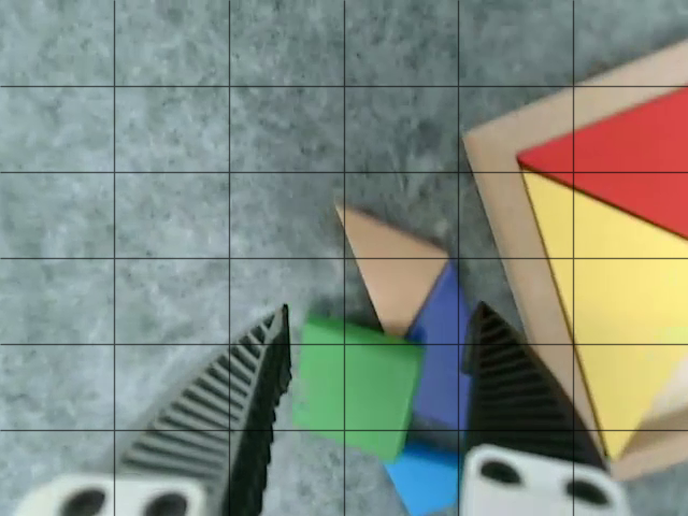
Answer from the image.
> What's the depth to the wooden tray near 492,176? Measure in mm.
approx. 126 mm
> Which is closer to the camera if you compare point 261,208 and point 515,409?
point 515,409
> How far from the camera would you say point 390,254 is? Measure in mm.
approx. 136 mm
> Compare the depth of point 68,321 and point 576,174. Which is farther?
point 68,321
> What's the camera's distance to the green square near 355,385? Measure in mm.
approx. 140 mm
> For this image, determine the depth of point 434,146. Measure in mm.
approx. 133 mm
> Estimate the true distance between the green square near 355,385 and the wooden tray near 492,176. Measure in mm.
approx. 68 mm
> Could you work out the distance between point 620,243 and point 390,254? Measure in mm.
approx. 61 mm
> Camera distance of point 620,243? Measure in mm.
approx. 131 mm
